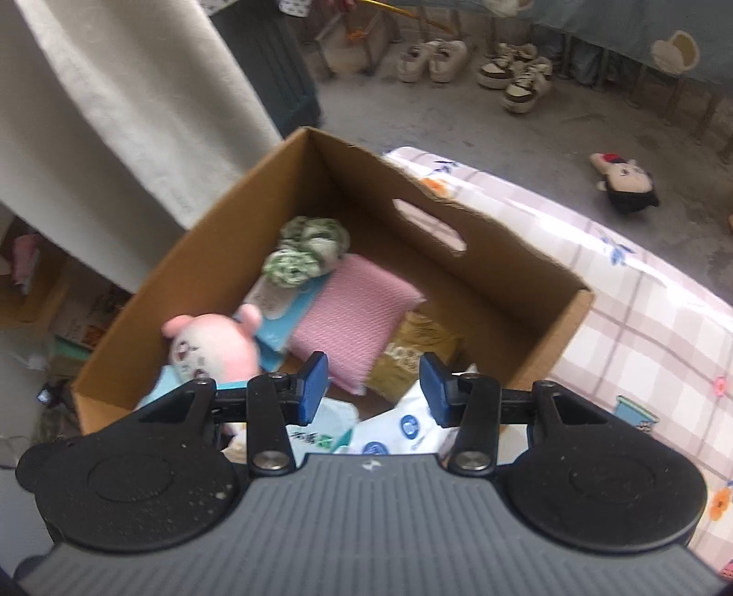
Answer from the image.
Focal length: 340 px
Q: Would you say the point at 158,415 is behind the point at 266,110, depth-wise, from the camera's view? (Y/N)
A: N
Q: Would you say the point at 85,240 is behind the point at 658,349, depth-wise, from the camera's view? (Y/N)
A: Y
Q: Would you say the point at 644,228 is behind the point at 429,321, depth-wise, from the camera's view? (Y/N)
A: Y
